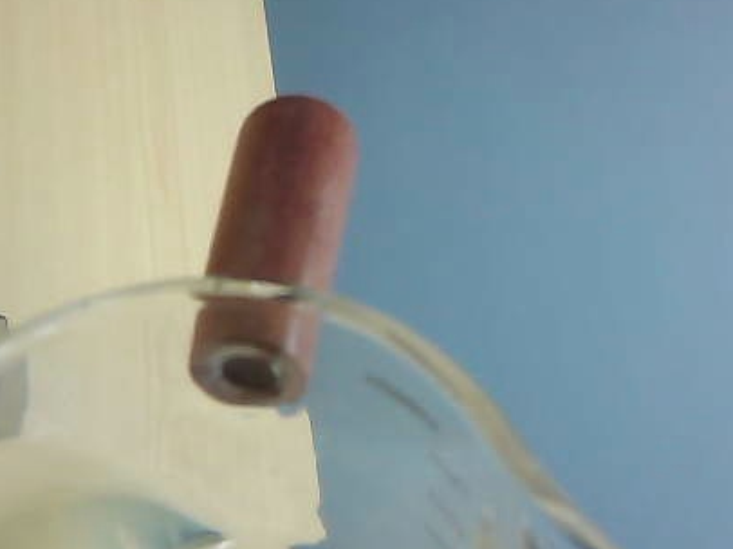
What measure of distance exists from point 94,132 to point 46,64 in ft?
0.159

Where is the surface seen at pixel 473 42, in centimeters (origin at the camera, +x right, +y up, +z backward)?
(23.6, 51.0, -179.2)

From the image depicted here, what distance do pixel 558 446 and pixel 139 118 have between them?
1.193 m

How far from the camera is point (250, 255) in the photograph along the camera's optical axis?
9.9 cm

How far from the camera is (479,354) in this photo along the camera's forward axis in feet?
5.360

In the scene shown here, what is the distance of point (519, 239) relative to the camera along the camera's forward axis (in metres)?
1.645

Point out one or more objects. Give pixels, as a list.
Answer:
- cup (417, 472)

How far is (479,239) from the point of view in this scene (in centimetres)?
168.5

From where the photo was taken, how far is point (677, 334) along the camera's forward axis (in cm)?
147.7

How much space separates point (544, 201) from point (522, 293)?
0.617 ft

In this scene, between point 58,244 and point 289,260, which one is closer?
point 289,260

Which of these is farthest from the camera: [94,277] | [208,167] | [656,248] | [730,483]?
[656,248]

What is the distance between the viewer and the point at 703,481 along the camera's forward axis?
1.418m

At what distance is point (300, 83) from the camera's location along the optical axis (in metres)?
2.000

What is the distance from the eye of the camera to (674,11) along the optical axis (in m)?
1.584

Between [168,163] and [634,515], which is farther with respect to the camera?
[634,515]

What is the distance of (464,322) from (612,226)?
1.107ft

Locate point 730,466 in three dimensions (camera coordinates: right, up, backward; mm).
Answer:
(588, -309, -1402)
